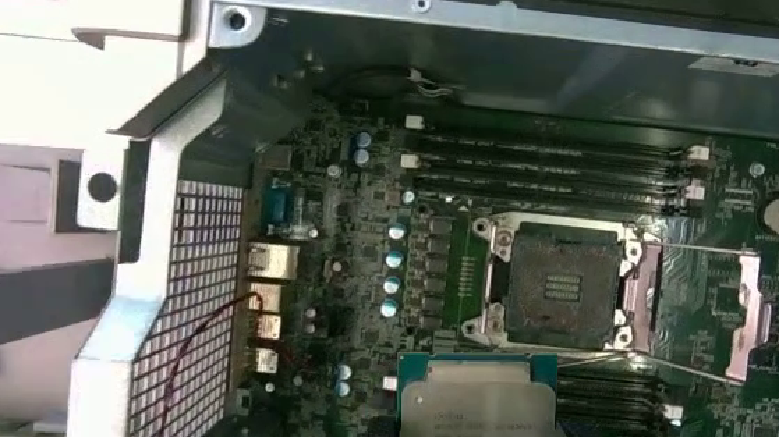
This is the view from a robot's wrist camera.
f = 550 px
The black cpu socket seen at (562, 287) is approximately 6 cm in width.
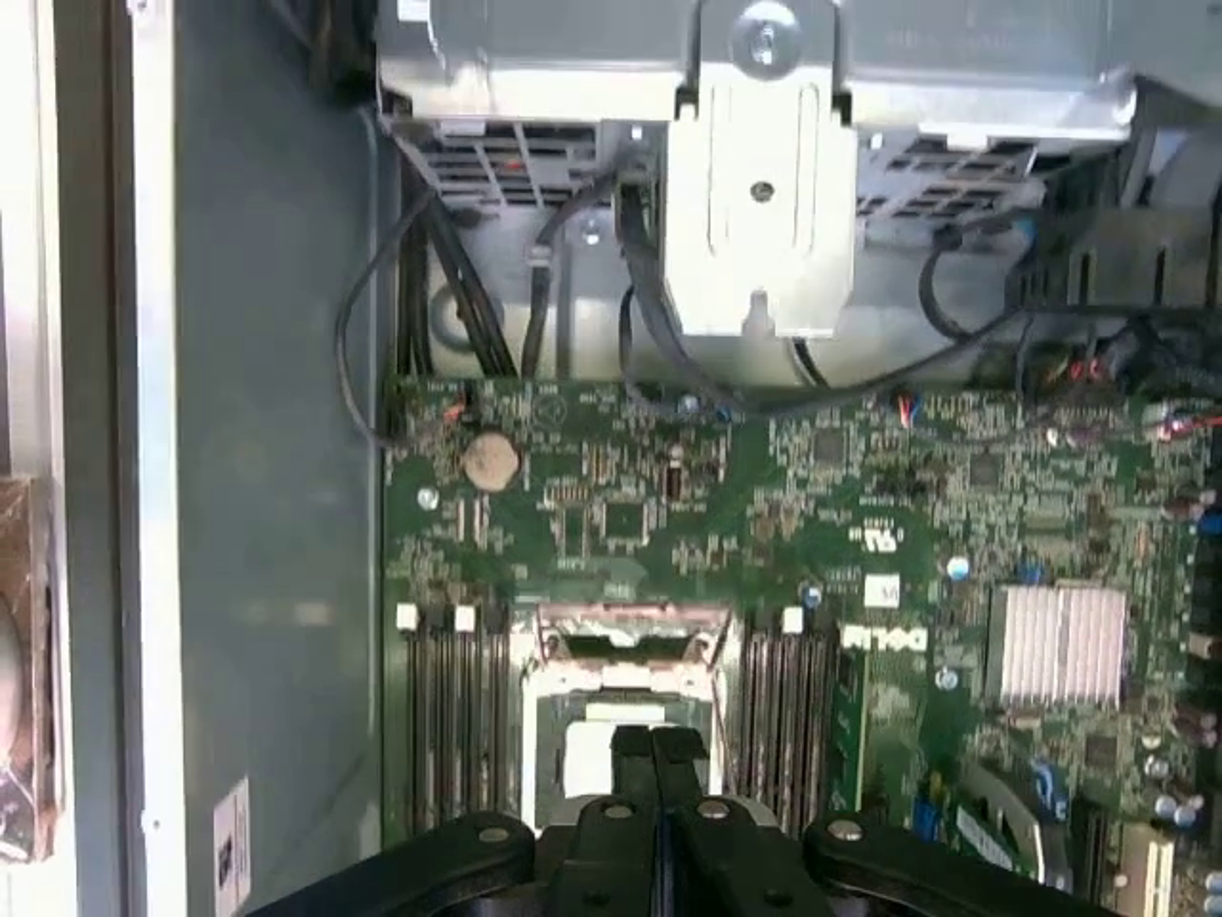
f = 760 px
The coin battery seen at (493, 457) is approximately 2 cm in width.
